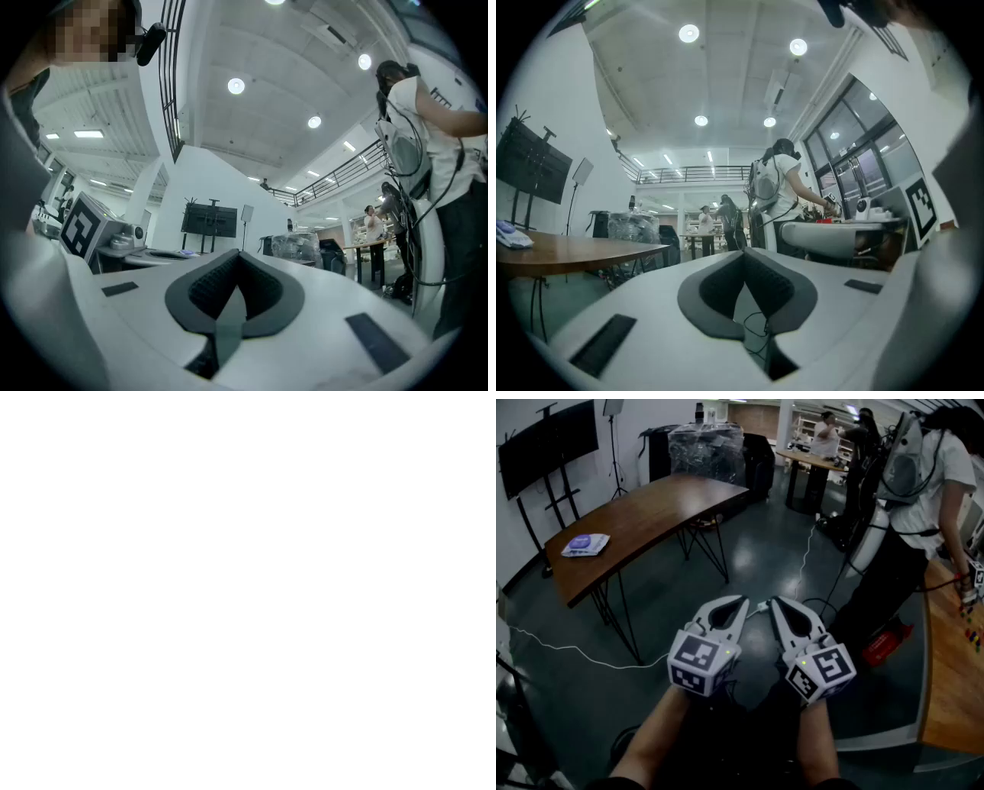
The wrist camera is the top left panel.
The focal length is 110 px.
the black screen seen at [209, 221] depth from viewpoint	2.36 m
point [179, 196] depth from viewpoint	2.67 m
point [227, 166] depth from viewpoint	3.47 m
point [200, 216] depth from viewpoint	2.37 m
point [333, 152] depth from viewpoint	4.86 m
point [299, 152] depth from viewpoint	5.46 m
